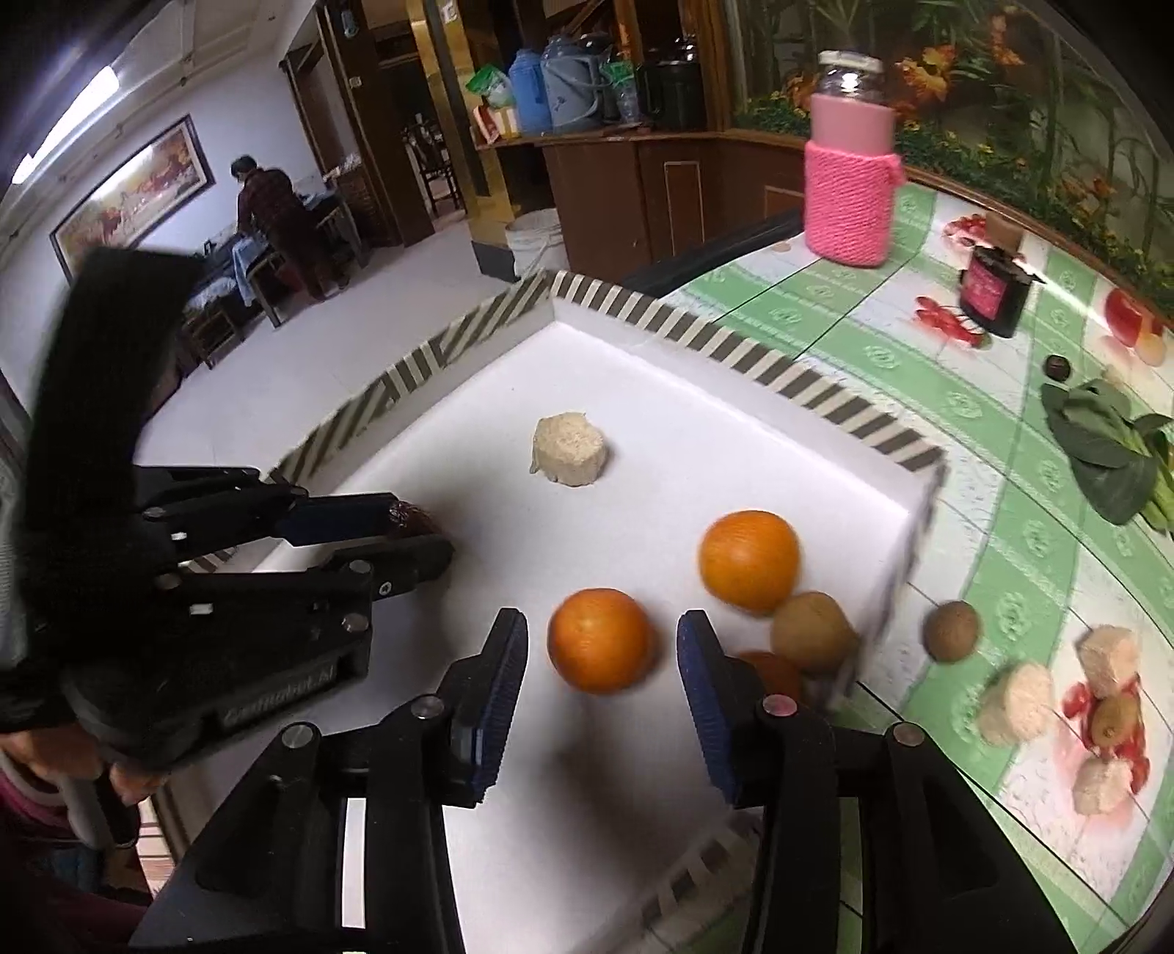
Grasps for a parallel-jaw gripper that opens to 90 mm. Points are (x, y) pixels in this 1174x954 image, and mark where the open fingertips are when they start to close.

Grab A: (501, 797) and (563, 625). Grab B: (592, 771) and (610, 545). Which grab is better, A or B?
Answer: B

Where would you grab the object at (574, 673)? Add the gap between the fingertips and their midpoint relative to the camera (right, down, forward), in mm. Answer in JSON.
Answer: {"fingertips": [[523, 679], [679, 619]], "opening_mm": 54, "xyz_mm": [1, 46, 139]}

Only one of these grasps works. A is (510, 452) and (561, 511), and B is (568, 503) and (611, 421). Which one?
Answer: B

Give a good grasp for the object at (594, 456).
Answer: [[509, 472], [629, 443]]

